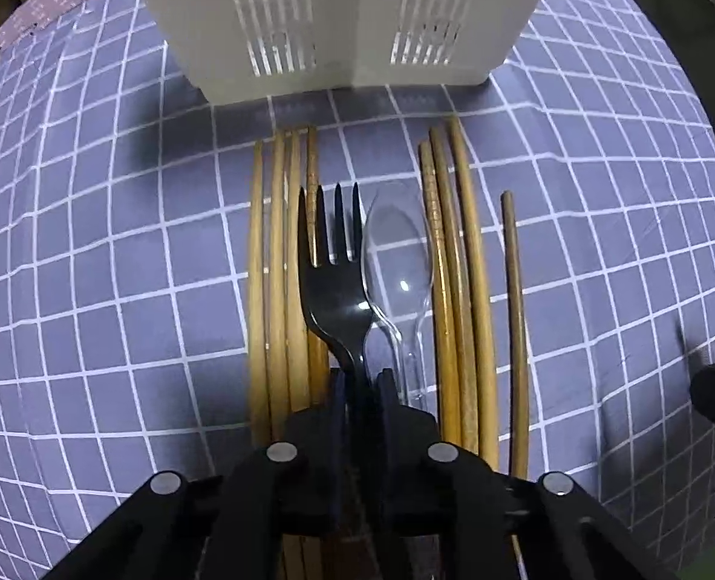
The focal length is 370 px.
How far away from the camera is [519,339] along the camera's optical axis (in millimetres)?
145

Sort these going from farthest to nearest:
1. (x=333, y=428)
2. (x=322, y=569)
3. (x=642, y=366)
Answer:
1. (x=642, y=366)
2. (x=322, y=569)
3. (x=333, y=428)

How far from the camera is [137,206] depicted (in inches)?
5.82

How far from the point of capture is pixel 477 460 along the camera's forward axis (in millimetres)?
76

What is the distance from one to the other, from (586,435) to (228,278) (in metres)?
0.178

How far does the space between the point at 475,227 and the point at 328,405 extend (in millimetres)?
95

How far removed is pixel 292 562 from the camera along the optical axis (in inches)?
4.98

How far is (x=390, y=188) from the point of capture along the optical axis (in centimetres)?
15.3

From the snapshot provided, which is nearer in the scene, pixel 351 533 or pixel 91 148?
pixel 351 533

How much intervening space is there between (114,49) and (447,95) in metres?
0.206

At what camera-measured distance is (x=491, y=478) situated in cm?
7.0

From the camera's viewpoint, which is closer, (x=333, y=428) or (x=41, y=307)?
(x=333, y=428)

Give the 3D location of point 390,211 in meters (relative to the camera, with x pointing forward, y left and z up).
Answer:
(0.150, -0.014, 0.032)

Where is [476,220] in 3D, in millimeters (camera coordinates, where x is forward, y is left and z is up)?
(151, -50, 29)

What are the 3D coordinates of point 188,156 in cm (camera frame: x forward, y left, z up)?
(15.2, 7.8, 6.2)

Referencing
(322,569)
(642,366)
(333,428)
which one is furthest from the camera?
(642,366)

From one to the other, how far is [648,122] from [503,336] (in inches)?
7.32

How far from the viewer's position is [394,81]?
0.156 metres

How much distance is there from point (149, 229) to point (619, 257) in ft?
0.743

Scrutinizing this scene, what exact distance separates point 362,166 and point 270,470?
125 mm

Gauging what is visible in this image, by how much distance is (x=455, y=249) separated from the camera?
14.9 centimetres

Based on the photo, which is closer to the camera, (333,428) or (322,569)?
(333,428)

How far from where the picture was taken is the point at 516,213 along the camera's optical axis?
0.154 metres
